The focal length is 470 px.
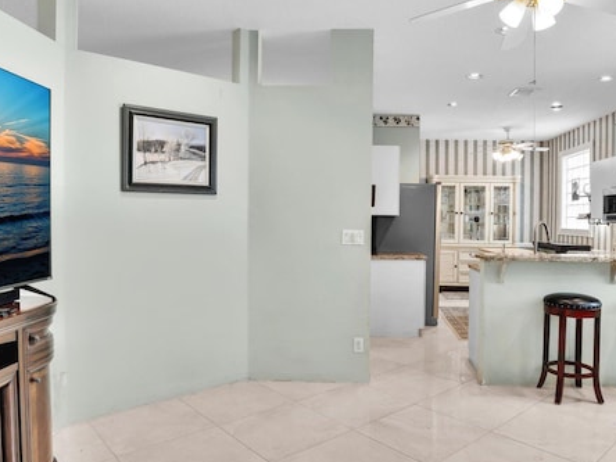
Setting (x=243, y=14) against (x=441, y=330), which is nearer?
(x=243, y=14)

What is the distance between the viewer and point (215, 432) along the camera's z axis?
2888mm

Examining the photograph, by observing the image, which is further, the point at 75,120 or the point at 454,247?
the point at 454,247

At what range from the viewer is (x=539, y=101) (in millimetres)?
5442

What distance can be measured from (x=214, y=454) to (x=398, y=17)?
3.06 m

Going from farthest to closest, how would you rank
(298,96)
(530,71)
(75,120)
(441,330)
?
(441,330)
(530,71)
(298,96)
(75,120)

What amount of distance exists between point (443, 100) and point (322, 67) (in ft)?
5.87

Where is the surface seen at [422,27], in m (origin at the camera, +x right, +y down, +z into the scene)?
(0.87, -1.54, 3.45)

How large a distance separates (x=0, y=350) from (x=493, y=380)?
124 inches

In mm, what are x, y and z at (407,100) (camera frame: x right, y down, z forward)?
(1224, -1596, 5611)

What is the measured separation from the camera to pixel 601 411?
2.99 m

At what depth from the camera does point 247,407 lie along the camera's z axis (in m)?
3.25

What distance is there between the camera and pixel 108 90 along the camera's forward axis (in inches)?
124

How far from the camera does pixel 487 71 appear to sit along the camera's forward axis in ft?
14.4

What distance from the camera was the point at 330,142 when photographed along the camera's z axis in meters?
3.63

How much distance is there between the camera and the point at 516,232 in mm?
8014

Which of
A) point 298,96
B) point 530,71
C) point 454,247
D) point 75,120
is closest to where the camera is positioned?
point 75,120

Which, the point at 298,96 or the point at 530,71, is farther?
the point at 530,71

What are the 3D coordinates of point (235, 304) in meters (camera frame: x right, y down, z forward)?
(-0.55, 0.57, 3.71)

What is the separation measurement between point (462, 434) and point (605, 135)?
515 centimetres

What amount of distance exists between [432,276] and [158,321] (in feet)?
10.7

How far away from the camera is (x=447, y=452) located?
252cm

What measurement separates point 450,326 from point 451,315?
625mm
